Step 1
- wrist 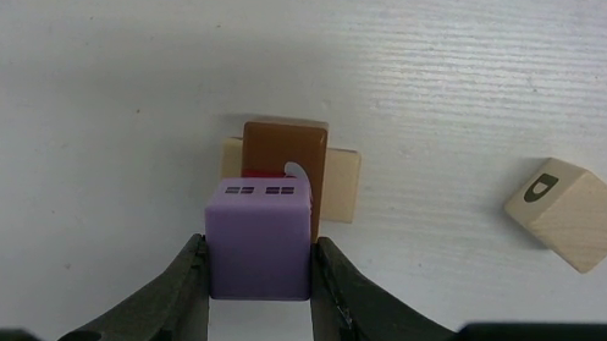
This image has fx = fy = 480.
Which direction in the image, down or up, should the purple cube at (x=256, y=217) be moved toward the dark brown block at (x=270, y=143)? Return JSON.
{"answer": "up"}
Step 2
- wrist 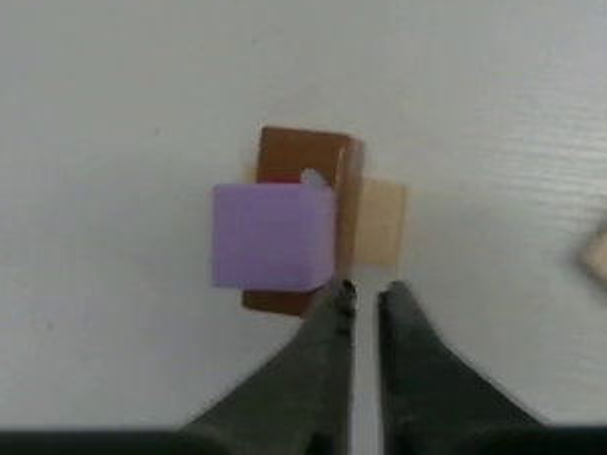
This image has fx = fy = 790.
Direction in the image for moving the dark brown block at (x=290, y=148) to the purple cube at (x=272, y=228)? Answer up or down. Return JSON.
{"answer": "down"}
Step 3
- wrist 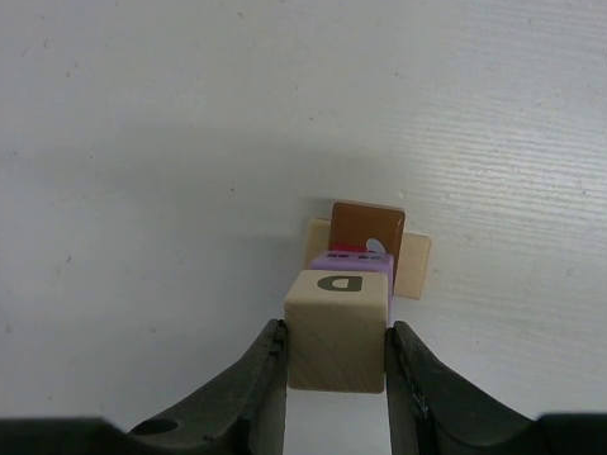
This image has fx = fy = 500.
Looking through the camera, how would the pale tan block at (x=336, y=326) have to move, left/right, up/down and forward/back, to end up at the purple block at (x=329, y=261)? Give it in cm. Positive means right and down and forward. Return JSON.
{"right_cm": -0.3, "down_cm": -1.7, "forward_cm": 4.0}
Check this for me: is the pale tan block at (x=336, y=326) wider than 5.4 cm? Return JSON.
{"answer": false}
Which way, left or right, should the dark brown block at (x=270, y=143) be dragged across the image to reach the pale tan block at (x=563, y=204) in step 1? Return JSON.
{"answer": "right"}
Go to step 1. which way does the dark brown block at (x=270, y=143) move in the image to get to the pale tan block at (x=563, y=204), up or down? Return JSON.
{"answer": "down"}
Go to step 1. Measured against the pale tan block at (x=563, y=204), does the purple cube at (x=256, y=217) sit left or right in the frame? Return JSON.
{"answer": "left"}
